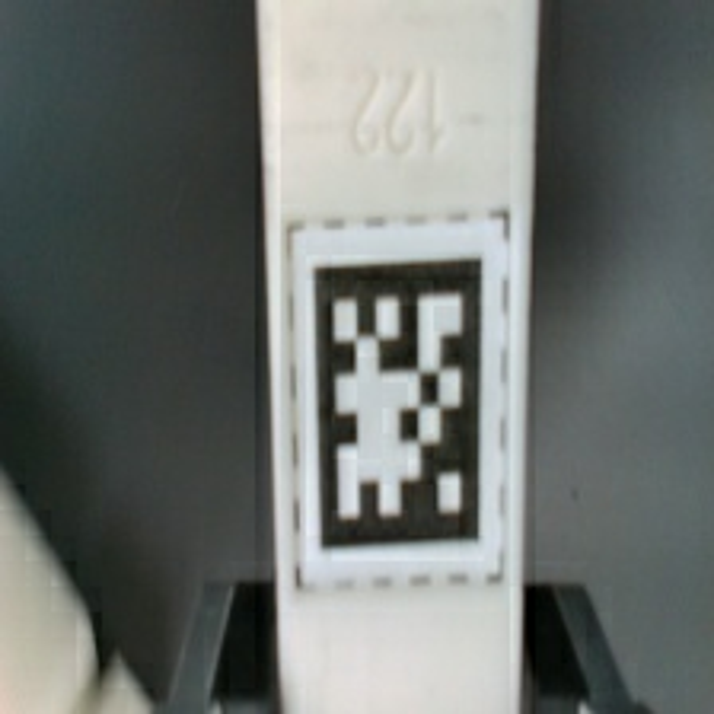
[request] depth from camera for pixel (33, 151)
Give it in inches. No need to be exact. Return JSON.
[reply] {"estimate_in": 4}
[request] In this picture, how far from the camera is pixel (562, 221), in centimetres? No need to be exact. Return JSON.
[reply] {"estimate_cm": 12}
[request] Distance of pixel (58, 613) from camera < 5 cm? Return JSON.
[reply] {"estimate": false}
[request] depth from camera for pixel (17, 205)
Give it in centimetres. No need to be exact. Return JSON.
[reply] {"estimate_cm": 12}
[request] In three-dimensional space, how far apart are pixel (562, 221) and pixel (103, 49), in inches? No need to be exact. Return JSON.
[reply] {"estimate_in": 4}
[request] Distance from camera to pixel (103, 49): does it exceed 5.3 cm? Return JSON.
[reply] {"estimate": true}
